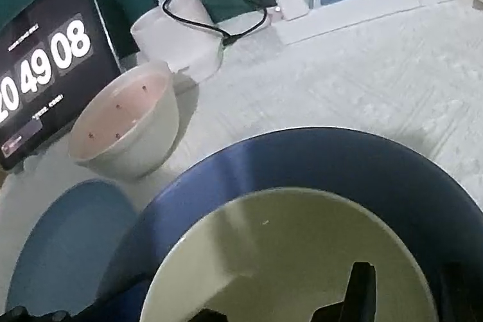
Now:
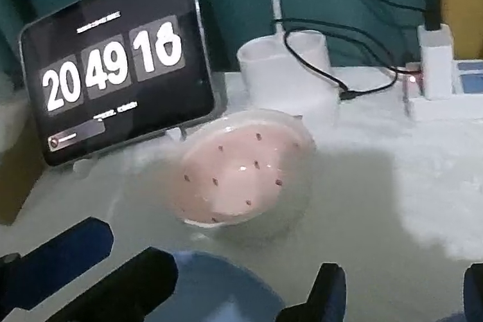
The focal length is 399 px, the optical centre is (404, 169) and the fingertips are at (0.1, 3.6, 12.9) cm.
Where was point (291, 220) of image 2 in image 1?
[170, 149]
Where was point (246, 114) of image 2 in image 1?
[131, 73]
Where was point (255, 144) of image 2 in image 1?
[142, 95]
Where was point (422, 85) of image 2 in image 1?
[282, 9]
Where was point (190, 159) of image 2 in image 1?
[92, 120]
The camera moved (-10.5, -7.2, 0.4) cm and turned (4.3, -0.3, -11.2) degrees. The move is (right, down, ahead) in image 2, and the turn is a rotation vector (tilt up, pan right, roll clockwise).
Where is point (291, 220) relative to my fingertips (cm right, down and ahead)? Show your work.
Match in image 1: (170, 149)
Lens distortion: too large to triangulate
Depth by eye ~ 29.4 cm
Right of the camera ~ -8.6 cm
Down from the camera ~ 3.9 cm
Offset = (right, down, depth) - fingertips = (-8.6, 3.9, 29.4) - (0.1, 3.6, 12.9) = (-8.7, 0.3, 16.5) cm
If I closed now, would that point be between the fingertips? no
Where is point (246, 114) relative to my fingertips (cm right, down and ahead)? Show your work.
Match in image 1: (131, 73)
Lens distortion: too large to triangulate
Depth by eye ~ 31.4 cm
Right of the camera ~ -13.2 cm
Down from the camera ~ -4.7 cm
Offset = (right, down, depth) - fingertips = (-13.2, -4.7, 31.4) - (0.1, 3.6, 12.9) = (-13.3, -8.3, 18.5) cm
If I closed now, would that point be between the fingertips? no
